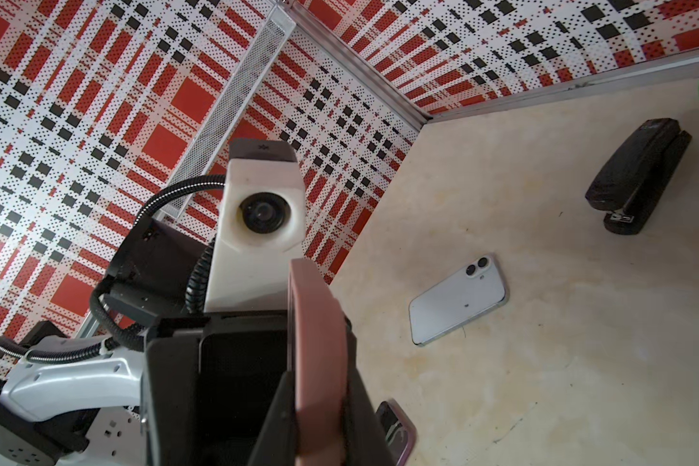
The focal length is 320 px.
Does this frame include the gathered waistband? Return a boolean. False
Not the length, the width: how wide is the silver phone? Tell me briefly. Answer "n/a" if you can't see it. Probably around 6.7 centimeters.
